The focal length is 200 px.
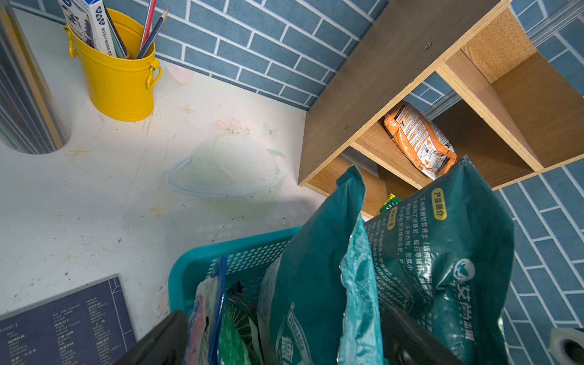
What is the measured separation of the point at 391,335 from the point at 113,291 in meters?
0.33

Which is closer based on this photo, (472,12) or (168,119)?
(472,12)

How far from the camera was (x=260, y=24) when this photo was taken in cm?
43.9

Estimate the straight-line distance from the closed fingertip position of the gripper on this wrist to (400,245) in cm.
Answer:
14.5

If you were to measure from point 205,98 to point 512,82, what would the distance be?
0.68 m

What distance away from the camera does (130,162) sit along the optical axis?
1.115ft

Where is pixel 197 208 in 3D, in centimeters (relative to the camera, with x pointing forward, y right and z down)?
(36.4, -15.7, 2.4)

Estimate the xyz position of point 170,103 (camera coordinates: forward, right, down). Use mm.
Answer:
(424, -239, -176)

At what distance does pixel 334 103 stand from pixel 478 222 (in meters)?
0.40

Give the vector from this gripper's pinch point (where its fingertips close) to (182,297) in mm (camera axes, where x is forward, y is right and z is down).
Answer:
(133, -115, 57)

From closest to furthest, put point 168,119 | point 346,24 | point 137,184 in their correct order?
point 137,184
point 168,119
point 346,24

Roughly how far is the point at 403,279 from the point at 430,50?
256mm

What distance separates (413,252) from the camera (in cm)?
18.1

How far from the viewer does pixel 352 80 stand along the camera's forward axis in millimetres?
453

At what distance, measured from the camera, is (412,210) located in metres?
0.20

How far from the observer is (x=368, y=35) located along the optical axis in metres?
0.46

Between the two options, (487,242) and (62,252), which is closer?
(487,242)

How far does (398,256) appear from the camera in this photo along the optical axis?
0.622 feet

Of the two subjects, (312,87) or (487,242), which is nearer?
(487,242)

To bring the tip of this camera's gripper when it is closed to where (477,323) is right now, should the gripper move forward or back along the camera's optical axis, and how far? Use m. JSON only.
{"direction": "forward", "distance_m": 0.057}

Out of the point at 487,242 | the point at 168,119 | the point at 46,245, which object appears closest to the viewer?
the point at 487,242

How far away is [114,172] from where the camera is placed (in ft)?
1.06

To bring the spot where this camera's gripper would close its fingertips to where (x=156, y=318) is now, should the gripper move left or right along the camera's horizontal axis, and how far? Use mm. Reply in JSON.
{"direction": "left", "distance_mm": 175}

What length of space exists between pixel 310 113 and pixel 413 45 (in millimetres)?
351

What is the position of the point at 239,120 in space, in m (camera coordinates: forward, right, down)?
(0.498, -0.114, -0.167)

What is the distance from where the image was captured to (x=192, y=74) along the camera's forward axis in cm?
48.7

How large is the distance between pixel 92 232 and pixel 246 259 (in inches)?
8.44
